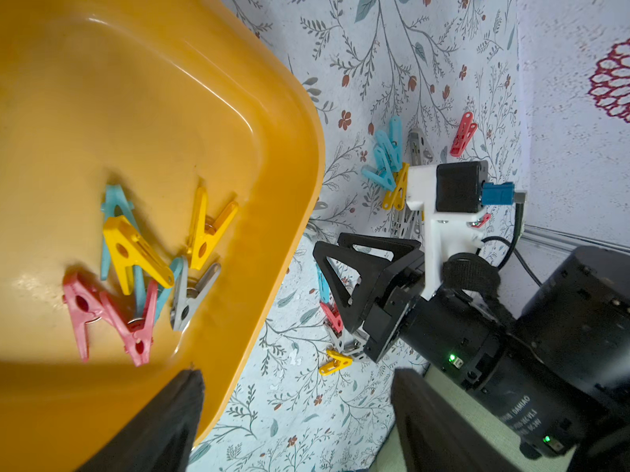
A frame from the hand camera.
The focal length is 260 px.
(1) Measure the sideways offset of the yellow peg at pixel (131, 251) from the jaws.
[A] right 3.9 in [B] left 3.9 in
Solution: B
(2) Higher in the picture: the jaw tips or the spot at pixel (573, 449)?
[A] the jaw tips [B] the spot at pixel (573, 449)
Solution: A
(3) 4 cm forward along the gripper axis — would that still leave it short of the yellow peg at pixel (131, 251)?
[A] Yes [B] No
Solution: A
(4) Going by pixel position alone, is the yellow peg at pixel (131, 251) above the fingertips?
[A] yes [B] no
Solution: A
